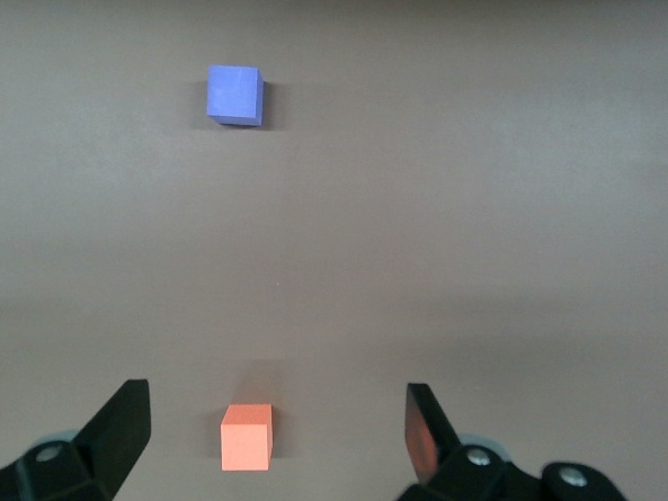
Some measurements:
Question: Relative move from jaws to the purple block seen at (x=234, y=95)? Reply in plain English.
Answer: Go 7.7cm left, 18.3cm up and 39.0cm forward.

